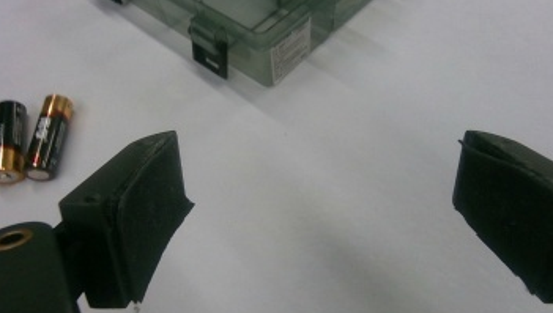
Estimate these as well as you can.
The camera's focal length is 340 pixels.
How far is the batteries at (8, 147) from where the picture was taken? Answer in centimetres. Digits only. 18
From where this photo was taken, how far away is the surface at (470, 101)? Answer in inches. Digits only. 7
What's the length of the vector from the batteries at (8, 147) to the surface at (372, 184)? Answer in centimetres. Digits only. 19
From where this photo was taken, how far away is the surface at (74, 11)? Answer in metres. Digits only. 0.26
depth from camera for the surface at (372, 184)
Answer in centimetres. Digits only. 17
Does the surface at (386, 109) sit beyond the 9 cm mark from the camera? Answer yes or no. yes
